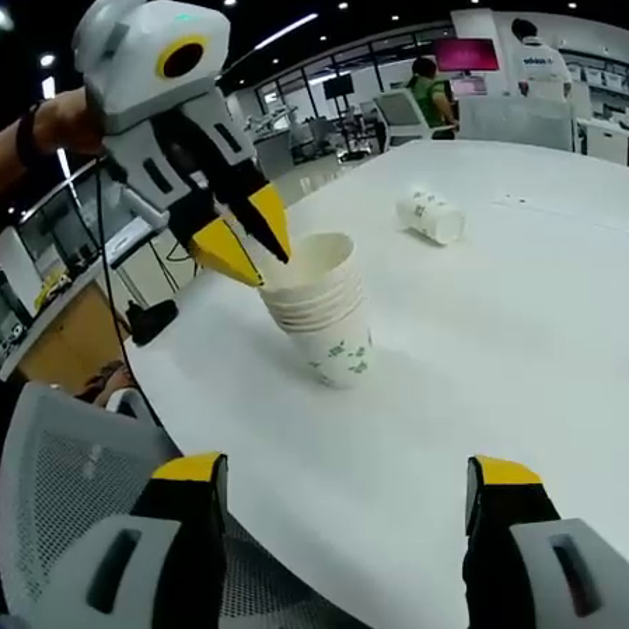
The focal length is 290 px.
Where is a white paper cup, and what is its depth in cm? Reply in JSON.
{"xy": [338, 352], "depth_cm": 21.4}
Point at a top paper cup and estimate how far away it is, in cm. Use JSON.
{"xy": [322, 258], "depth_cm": 22.4}
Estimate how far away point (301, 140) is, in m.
4.415
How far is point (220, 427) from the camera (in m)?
0.252
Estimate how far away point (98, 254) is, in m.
1.352
